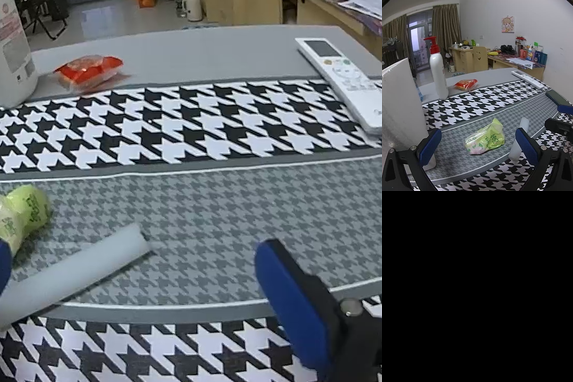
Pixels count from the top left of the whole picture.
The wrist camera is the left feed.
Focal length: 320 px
Input: depth from camera for the red snack packet at 88,69
In millimeters, please. Just the number.
Output: 303
Input: Distance of the green packet at 8,219 relative to the foam tube at 75,277, in millimeters? Just the number.
Output: 56
Input: How far off is the remote at 351,82 from whoever took this picture, in millimeters? Just the number.
Output: 274
Input: Need depth of the green packet at 8,219 from the camera. In millimeters, please. Just the number.
Output: 170
Input: I need to know which is nearer the camera, the foam tube at 75,277 or the spot at 284,380.
Output: spot at 284,380
Input: Give me the range from the camera to the pump bottle at 0,43. In millimeters, please. Just the number.
Output: 255
Input: What's the camera depth reading for the spot at 202,93, in millimeters? Just the number.
Output: 303
Input: need distance the spot at 174,96 to the remote at 351,82
In millimeters, please. Just the number.
Output: 180
